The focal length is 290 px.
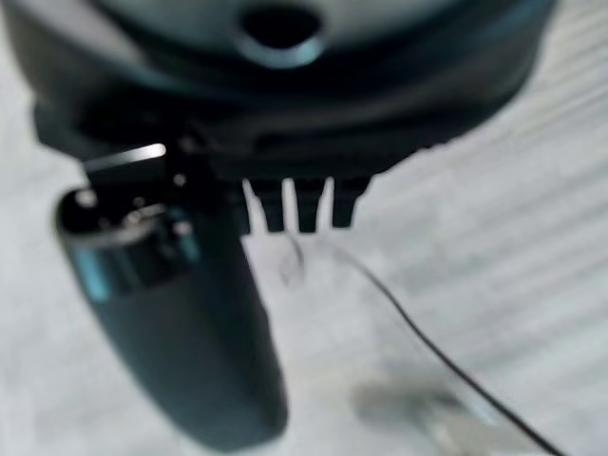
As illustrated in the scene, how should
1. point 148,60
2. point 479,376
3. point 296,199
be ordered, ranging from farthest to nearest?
point 479,376
point 296,199
point 148,60

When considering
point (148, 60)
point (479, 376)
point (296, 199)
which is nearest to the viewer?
point (148, 60)

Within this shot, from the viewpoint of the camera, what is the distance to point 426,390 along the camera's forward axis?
0.233 m

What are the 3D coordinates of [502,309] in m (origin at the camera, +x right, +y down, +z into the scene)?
(0.160, 0.057, 0.231)

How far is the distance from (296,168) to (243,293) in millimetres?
33

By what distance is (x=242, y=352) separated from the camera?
69mm

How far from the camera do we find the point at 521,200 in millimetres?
241

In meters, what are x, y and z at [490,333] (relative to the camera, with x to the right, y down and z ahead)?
(0.150, 0.077, 0.230)

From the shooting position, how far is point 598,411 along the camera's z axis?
206 millimetres

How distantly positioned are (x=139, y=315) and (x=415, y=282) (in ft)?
0.762

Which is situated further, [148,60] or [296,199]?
[296,199]

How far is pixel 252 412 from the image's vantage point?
76 millimetres

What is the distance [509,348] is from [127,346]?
0.875 ft

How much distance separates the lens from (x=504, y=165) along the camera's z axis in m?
0.248

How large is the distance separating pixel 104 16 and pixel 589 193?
1.059 feet

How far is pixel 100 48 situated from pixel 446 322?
265 mm

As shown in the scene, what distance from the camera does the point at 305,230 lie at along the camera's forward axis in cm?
14.4

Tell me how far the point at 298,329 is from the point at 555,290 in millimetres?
211

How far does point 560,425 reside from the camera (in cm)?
21.1

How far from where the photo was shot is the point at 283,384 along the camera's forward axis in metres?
0.087

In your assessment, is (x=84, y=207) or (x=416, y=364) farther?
(x=416, y=364)

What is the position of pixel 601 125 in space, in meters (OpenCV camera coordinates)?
(0.251, -0.094, 0.237)

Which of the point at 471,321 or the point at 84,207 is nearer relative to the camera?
the point at 84,207
